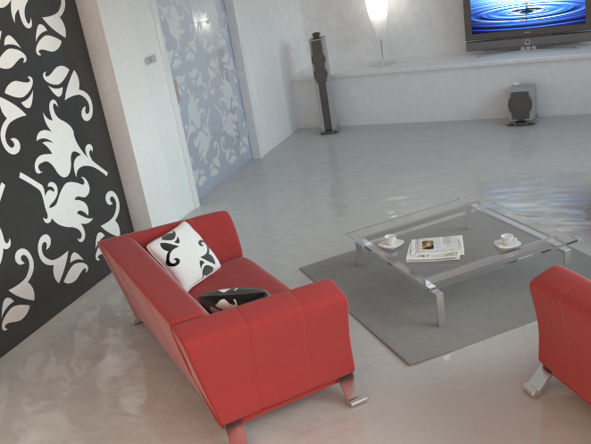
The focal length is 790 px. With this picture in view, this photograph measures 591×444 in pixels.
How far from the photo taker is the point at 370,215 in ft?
22.5

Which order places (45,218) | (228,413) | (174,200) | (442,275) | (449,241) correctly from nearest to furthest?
1. (228,413)
2. (442,275)
3. (449,241)
4. (45,218)
5. (174,200)

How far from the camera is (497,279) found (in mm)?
5385

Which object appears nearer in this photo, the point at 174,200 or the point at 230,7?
the point at 174,200

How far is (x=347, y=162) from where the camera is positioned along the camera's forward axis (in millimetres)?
8397

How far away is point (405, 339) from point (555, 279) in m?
1.21

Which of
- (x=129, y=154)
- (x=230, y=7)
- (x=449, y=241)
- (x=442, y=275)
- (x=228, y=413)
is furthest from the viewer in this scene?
(x=230, y=7)

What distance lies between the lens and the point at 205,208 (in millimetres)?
7722

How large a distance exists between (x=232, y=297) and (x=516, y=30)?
6.03 metres

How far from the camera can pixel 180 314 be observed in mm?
3990

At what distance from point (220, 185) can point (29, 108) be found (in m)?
2.88

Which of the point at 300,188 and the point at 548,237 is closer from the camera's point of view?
the point at 548,237

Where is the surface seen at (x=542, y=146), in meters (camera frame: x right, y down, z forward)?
(2.42, -0.74, 7.88)

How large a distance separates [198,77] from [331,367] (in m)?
4.51

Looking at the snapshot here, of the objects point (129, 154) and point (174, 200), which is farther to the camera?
point (174, 200)

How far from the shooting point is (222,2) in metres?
8.44

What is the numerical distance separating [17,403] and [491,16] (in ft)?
21.8

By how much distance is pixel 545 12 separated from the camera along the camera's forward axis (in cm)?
875

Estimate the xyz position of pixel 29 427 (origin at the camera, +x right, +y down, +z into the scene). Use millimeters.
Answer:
(-1568, 1207, 4570)

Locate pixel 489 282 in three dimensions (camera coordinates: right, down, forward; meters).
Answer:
(1.31, 0.41, 5.35)

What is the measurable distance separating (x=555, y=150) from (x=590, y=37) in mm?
1747

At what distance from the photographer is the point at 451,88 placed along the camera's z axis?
29.9 ft

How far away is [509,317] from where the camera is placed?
4.90 meters
